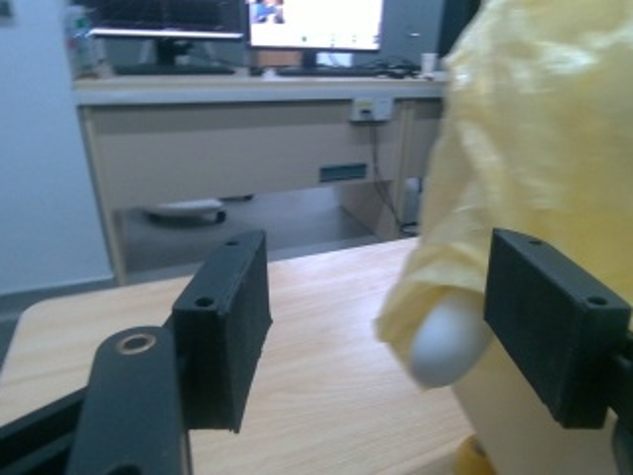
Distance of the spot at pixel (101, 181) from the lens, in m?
1.44 meters.
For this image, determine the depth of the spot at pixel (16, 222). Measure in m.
1.37 meters.
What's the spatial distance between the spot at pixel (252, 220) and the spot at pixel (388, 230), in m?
0.70 meters.
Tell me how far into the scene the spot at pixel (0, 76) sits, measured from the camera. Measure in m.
1.21 meters.
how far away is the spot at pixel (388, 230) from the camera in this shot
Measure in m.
1.98 meters.
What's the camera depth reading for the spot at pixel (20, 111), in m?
1.26 meters.
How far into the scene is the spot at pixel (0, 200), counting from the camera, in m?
1.33 meters.
